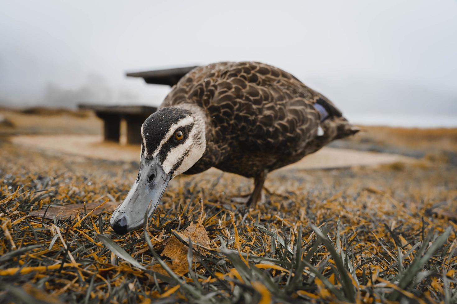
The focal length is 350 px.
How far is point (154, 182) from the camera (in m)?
0.362
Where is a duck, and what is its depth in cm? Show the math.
Location: (229, 131)
Endpoints: (112, 214), (320, 94)
Span in the image = √((320 - 112)² + (214 - 94)²) = 240 px
Actual span ≈ 32.0 cm
Depth = focal length × actual span / span in the image = 350 × 32.0 / 240 = 46.7 cm
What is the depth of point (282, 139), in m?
0.481
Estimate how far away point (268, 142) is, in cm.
47.2
